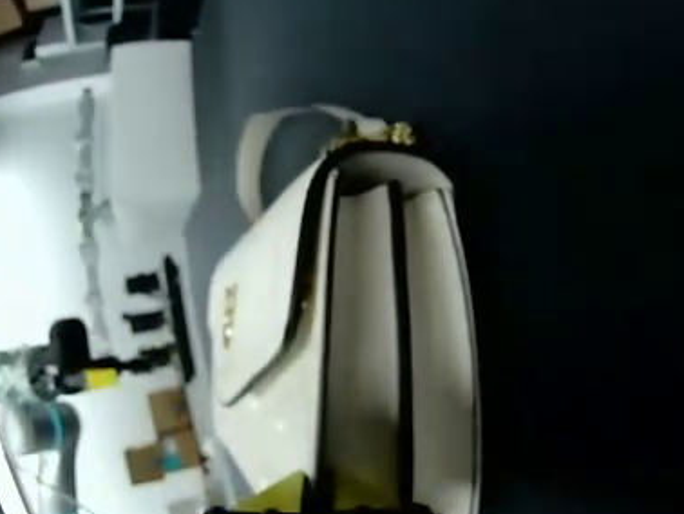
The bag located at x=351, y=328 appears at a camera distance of 108 mm.
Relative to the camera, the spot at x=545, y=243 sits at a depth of 99 mm.
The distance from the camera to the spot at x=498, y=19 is 99 mm.
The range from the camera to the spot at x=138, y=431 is 2406 mm.
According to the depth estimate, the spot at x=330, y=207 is 111 mm from the camera.
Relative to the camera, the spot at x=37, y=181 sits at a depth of 2363 mm.
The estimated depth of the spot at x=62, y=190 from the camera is 2457 mm.
